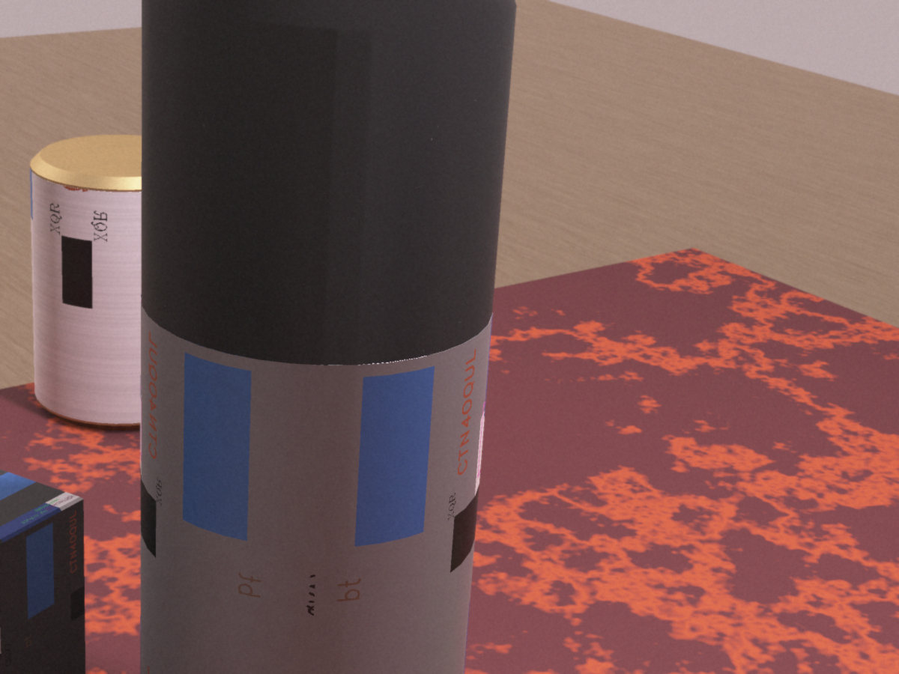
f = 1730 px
Comparing pixel <60, 517> and pixel <35, 146>, the more distant object is pixel <35, 146>.
Pixel <188, 227> lies at roughly 0.395m from the camera.
The distance from the camera to pixel <547, 466> comes out to 0.720m.
The distance from the camera to pixel <376, 491> is 0.411m.
The camera is separated from pixel <379, 1> by 0.371m.
